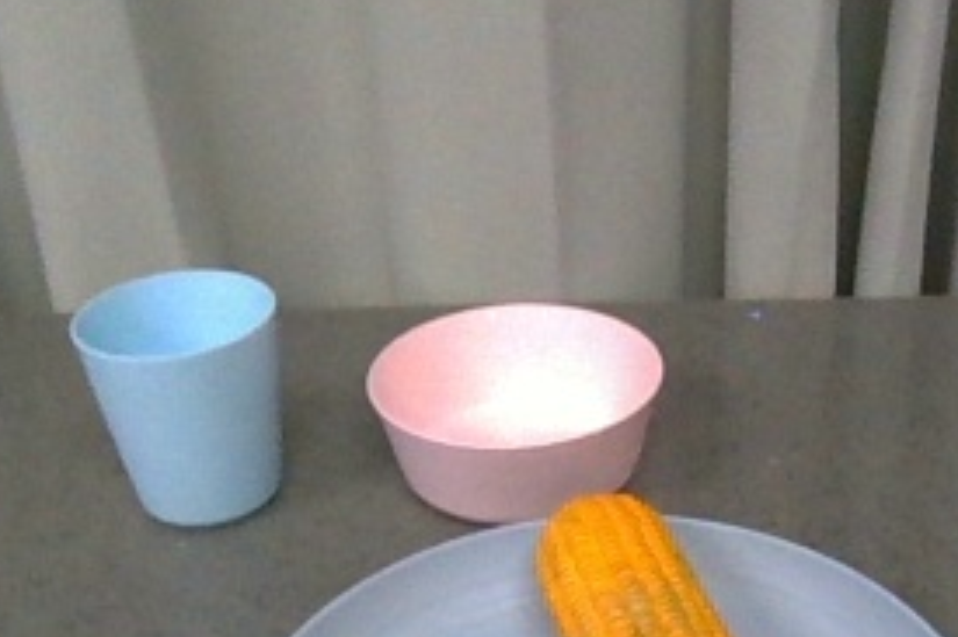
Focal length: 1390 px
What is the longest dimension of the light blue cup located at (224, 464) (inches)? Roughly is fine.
4 in.
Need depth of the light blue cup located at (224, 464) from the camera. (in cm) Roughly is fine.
53 cm.
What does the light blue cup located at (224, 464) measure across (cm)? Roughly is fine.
6 cm.
